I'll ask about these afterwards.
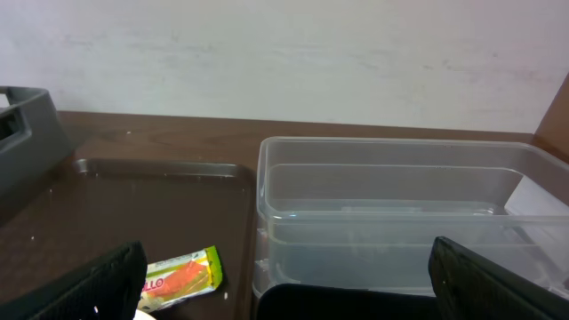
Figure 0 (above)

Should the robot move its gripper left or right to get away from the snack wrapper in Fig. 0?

right

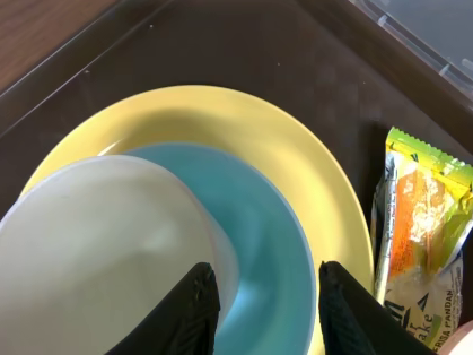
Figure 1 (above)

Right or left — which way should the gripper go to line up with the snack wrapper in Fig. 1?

right

